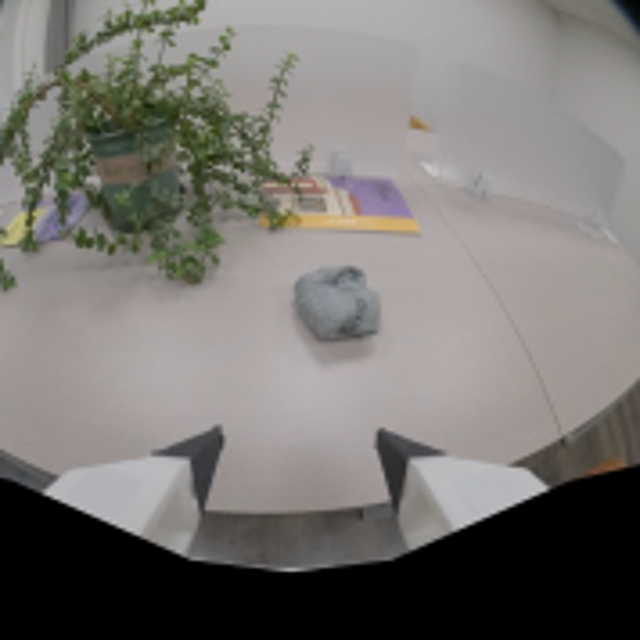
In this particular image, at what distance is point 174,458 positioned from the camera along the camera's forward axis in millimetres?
100

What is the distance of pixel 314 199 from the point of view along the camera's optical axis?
1.703 feet

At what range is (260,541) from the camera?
0.78 m

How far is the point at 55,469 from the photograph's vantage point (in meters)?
0.18

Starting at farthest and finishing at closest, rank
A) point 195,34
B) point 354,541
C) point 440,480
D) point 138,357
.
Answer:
point 354,541 → point 195,34 → point 138,357 → point 440,480

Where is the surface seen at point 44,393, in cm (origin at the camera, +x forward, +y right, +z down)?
(22.7, -28.5, 8.9)

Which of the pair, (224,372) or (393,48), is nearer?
(224,372)

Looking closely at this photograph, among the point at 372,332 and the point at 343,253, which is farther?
the point at 343,253

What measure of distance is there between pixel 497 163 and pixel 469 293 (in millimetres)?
488

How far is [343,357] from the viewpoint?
316mm

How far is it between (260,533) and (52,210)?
1.04 metres

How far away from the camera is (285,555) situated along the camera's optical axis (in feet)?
2.46

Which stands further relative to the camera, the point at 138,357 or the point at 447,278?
the point at 447,278

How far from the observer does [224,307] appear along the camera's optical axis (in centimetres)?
34.2

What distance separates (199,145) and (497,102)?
67.7cm

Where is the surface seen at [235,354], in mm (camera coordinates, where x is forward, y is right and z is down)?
(304, -83, 35)

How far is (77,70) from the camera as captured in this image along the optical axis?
1.063 feet

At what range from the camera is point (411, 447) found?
117 mm

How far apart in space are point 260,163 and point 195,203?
0.11 meters

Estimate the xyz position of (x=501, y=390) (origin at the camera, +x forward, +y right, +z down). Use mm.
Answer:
(304, 204, 83)

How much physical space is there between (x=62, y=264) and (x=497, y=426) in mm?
612

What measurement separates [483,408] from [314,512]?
19.6 centimetres

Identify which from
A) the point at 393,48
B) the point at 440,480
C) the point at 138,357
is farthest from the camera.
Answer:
the point at 393,48
